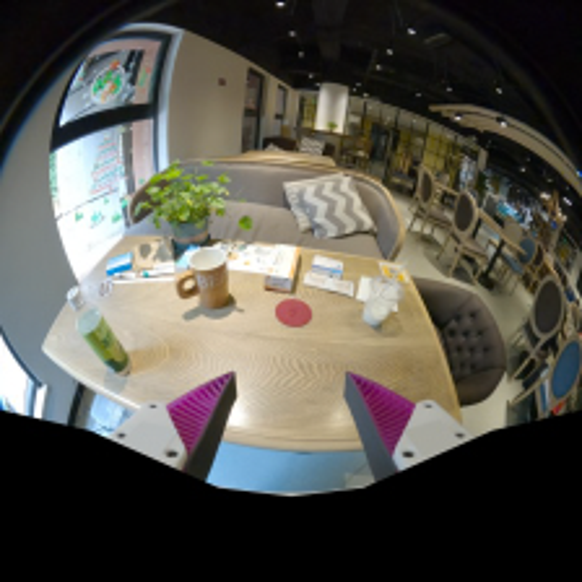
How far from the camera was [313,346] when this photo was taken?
1.592 ft

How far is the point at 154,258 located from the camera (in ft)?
2.083

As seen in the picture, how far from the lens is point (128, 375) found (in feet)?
1.177

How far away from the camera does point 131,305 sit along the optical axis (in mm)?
500

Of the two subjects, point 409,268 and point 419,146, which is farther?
point 419,146

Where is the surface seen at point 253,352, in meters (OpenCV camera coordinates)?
(-0.082, 0.130, 0.459)

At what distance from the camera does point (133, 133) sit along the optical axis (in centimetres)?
106.8

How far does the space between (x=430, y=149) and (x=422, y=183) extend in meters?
3.649

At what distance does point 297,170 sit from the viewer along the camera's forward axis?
1450 mm

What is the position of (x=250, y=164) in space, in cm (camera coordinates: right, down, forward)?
(-30.3, -90.7, 145.5)

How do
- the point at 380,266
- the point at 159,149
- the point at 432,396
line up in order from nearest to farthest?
1. the point at 432,396
2. the point at 380,266
3. the point at 159,149

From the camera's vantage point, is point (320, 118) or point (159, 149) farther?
point (320, 118)

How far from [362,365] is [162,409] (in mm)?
445

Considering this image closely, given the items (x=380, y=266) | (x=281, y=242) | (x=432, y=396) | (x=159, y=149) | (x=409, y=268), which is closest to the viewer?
(x=432, y=396)

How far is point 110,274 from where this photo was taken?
0.564m

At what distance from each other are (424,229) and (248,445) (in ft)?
12.574

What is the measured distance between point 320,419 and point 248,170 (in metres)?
1.592

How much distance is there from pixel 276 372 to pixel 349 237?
1.098 m

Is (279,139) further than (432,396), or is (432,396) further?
(279,139)

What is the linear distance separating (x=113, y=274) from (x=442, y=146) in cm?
715.6

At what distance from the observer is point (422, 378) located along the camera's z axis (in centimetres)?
43.8

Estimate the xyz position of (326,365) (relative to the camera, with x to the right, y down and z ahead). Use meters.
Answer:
(0.070, 0.157, 0.453)

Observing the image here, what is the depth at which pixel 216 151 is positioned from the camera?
7.834 feet
